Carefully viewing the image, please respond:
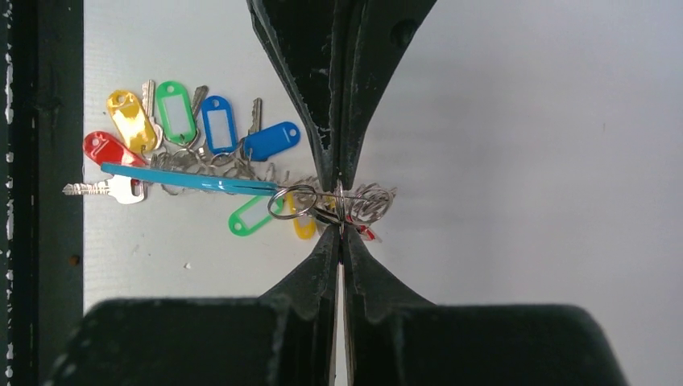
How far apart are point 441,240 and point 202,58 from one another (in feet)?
0.882

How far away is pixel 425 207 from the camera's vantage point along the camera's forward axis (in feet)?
1.104

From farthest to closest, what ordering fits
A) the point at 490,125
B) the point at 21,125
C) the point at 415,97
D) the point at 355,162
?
the point at 490,125, the point at 415,97, the point at 21,125, the point at 355,162

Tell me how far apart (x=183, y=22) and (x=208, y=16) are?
20mm

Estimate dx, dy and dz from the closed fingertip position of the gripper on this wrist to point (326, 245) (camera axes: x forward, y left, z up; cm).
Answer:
(-3.2, 0.4, -0.1)

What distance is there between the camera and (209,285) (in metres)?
0.277

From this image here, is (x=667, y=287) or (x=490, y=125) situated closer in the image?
(x=490, y=125)

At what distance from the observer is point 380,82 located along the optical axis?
0.106 metres

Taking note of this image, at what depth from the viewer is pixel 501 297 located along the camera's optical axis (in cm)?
36.3

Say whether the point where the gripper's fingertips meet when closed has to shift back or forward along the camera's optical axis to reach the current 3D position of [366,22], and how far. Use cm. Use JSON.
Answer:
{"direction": "back", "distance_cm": 6.1}

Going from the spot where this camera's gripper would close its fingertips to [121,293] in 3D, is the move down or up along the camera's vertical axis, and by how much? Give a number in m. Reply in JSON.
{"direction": "down", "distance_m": 0.058}

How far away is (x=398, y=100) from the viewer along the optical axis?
0.328 meters

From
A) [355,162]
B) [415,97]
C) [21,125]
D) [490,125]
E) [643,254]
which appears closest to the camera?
[355,162]

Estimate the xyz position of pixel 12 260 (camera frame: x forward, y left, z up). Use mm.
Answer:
(237, 229, -47)

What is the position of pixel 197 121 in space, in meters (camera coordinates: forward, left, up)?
(0.274, 0.117, 0.058)

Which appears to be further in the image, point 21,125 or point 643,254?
point 643,254

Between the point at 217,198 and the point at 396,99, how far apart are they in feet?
0.606

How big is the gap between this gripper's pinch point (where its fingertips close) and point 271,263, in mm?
160

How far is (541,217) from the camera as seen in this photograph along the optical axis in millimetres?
380

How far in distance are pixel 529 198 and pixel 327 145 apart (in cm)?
32.5

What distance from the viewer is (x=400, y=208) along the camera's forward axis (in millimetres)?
328

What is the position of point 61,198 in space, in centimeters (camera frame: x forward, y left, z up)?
(25.7, 21.2, -0.4)

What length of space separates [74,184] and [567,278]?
0.487 meters

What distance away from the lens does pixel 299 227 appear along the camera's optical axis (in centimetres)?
29.8

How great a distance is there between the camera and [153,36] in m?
0.265

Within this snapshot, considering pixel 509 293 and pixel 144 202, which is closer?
pixel 144 202

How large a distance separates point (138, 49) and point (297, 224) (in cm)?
18.4
